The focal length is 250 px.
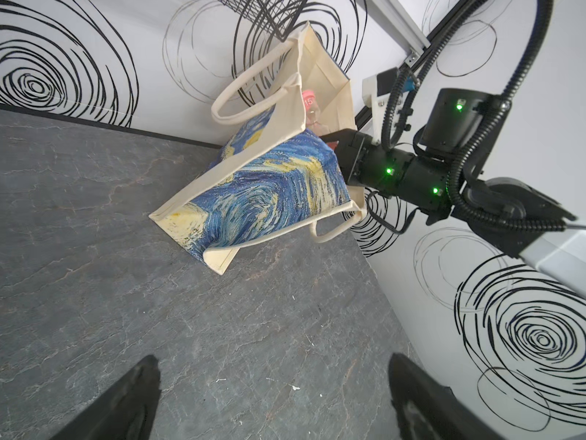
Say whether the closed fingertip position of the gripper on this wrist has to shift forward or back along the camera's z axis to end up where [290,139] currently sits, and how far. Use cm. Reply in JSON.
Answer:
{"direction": "forward", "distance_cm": 17.9}

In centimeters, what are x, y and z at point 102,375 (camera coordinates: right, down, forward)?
(-22.5, 17.1, 26.9)

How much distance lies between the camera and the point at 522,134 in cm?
57.5

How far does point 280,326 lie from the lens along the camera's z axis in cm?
45.5

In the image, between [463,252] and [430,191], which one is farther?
[463,252]

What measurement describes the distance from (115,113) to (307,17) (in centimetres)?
42.9

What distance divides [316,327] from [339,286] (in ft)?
0.470

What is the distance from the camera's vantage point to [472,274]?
0.642m

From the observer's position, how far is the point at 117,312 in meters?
0.308

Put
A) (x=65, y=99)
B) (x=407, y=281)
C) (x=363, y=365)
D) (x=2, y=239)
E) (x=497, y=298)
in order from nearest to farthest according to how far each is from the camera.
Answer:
1. (x=2, y=239)
2. (x=65, y=99)
3. (x=363, y=365)
4. (x=497, y=298)
5. (x=407, y=281)

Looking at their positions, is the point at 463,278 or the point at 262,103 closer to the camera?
the point at 262,103

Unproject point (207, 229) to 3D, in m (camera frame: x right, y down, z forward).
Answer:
(-0.154, 0.016, 0.425)

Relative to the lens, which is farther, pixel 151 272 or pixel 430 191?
pixel 151 272

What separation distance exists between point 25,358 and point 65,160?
0.272m

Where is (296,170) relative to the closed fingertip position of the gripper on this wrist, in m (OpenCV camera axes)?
(0.011, -0.114, 0.245)

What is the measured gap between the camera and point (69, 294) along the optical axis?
0.938 feet

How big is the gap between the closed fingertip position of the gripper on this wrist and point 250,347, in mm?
344

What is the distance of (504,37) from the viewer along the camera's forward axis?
1.941 ft

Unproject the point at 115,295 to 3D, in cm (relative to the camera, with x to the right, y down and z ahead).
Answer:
(-24.4, 9.7, 31.7)

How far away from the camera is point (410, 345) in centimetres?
68.0

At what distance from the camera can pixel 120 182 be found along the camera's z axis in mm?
405

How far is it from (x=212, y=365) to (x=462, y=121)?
1.384 ft

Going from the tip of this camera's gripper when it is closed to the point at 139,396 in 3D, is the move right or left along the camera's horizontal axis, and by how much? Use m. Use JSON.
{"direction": "left", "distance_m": 0.042}

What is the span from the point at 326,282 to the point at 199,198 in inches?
14.57

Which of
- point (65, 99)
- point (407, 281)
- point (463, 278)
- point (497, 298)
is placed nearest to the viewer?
point (65, 99)

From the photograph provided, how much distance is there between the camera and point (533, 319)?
57.1 centimetres

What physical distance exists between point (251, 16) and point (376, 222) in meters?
0.606
